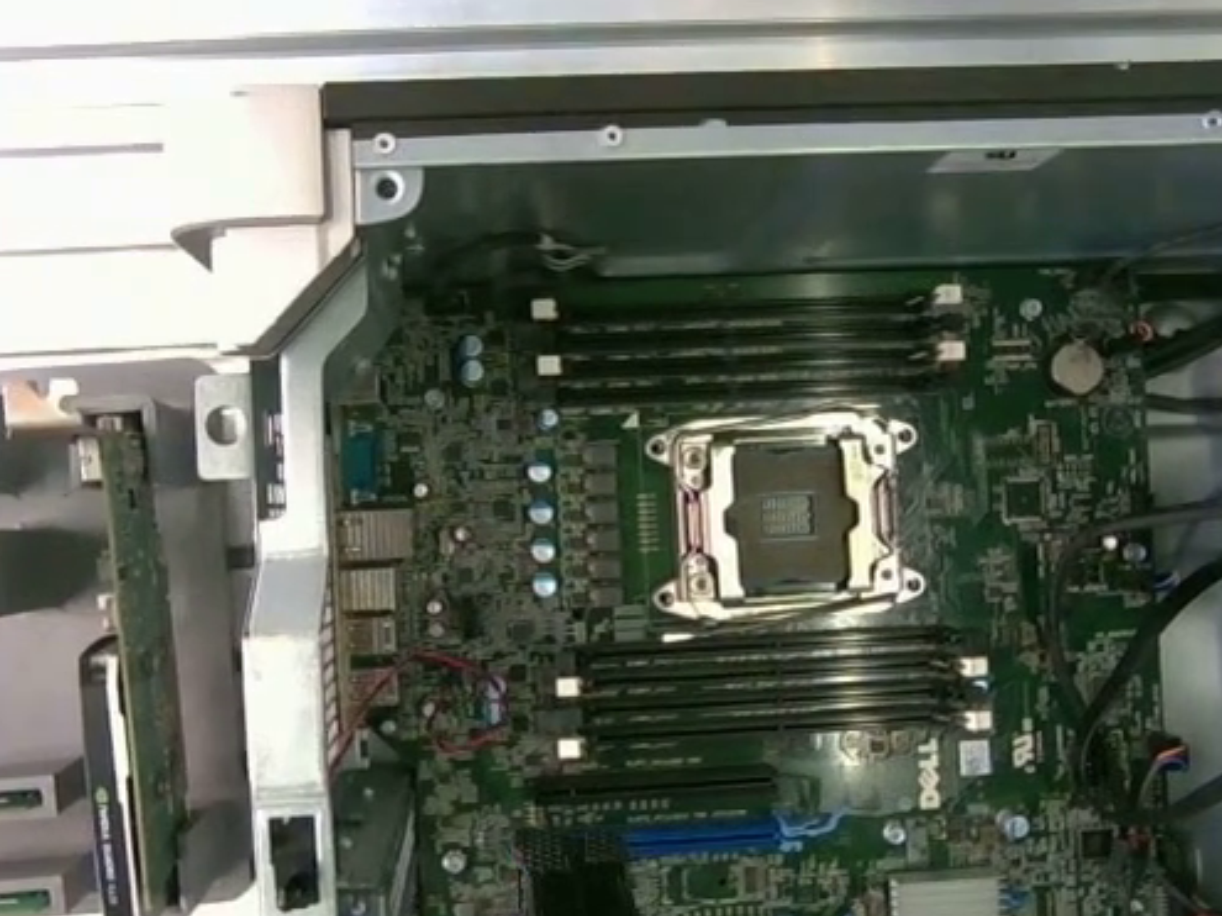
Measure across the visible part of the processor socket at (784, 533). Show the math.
Actual span ≈ 7.2 cm
Edges: (777, 417), (790, 612)
Span in pixels = √((790 - 777)² + (612 - 417)²) = 195 px
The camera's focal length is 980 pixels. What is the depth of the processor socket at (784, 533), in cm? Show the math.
Distance from the camera = focal length × actual span / span in pixels = 980 × 7.2 / 195 = 36.2 cm
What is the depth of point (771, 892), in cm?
36.1
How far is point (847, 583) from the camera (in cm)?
35.8
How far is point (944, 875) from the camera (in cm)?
35.9
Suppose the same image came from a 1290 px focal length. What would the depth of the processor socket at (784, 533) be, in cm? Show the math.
Distance from the camera = focal length × actual span / span in pixels = 1290 × 7.2 / 195 = 47.6 cm
